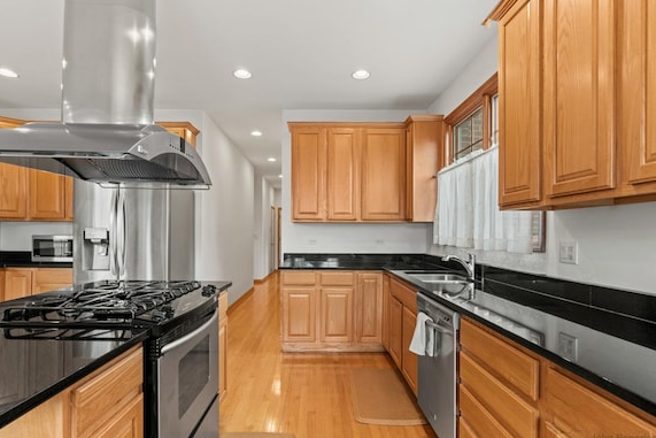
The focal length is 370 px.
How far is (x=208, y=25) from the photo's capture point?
267 centimetres

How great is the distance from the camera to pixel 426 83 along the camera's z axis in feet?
12.4

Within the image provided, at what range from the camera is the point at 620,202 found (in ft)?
5.15

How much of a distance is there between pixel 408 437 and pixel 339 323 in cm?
166

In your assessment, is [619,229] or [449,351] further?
[449,351]

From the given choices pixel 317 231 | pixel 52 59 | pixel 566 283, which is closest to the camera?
pixel 566 283

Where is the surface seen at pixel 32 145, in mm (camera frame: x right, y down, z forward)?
(-1144, -284, 1400)

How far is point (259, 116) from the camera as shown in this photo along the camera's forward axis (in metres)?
4.90

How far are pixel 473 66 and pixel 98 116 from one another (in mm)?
2916

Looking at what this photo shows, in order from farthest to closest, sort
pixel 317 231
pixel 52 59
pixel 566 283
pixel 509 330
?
pixel 317 231
pixel 52 59
pixel 566 283
pixel 509 330

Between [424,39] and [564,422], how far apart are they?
2.70 m

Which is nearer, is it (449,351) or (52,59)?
(449,351)

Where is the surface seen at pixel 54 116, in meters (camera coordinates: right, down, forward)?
(-3.36, -1.25, 4.45)

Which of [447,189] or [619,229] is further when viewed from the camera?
[447,189]

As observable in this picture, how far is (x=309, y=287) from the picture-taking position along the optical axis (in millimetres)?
4004

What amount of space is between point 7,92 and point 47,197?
1.17m

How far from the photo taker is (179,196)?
378 cm

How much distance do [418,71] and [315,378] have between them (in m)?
2.97

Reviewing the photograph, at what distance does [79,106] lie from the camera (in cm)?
183

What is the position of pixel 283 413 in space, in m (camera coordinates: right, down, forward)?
(-0.33, 1.41, 2.66)

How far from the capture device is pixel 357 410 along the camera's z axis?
268cm

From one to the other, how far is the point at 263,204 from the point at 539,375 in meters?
9.05

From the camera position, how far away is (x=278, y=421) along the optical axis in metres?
2.54
